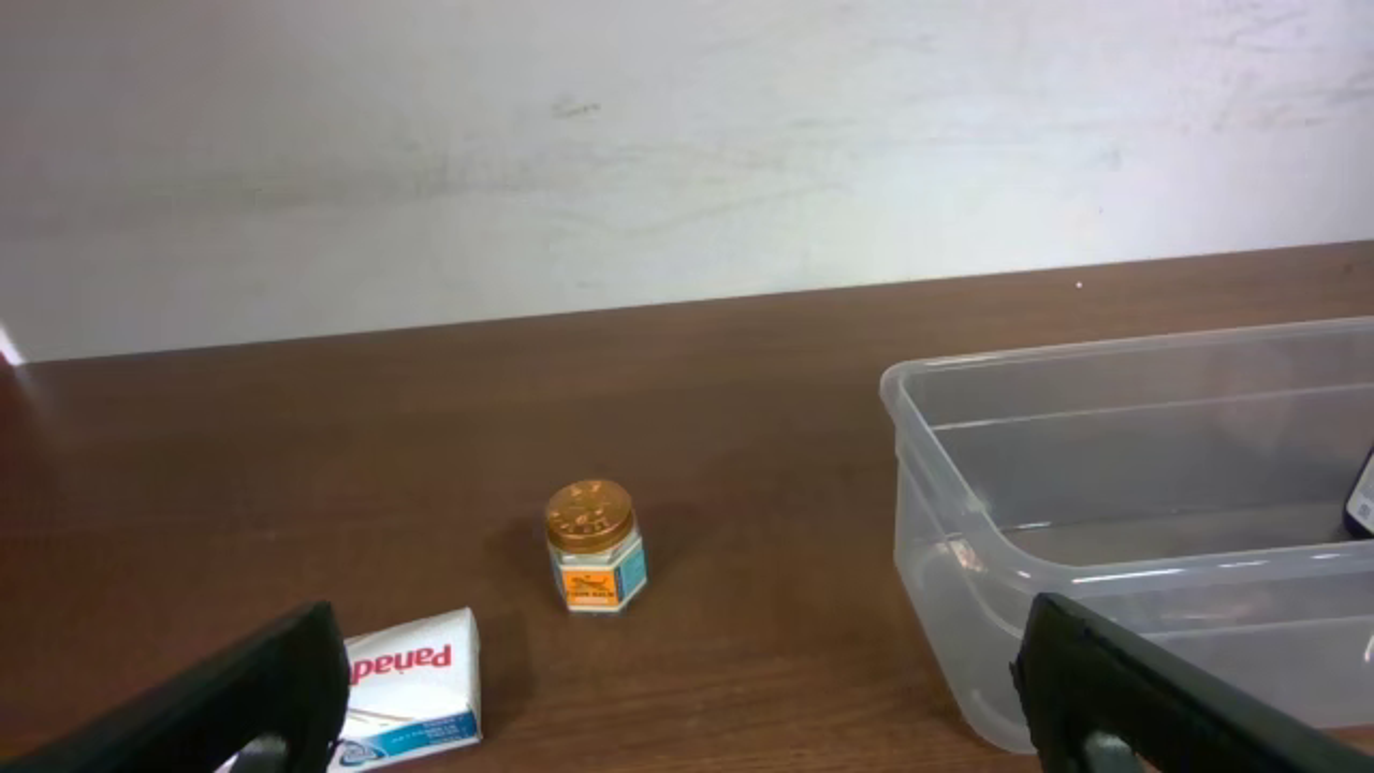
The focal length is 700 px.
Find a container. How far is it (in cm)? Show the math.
Location: (589, 514)
Opposite edges: (582, 481), (608, 612)
Size in pixels = sqrt((608 - 582)**2 + (612 - 481)**2) = 134 px
Real size ~ 6.0 cm
Distance = focal length * real size / size in pixels = 700 * 6.0 / 134 = 31.3 cm
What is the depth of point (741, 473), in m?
0.41
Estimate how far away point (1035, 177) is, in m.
0.59
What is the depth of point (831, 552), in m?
0.35
